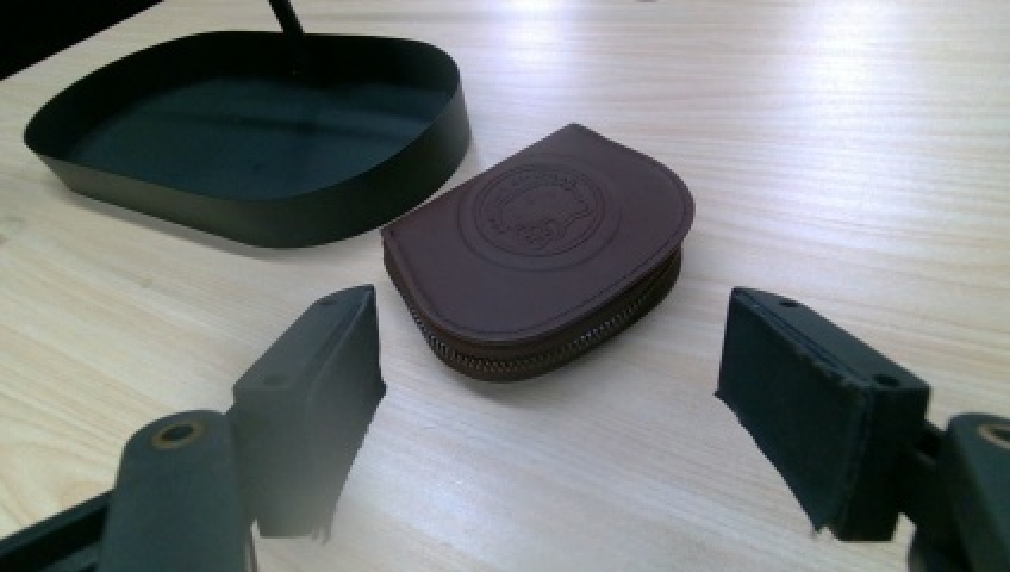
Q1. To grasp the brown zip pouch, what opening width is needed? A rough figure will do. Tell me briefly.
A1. About 4 inches.

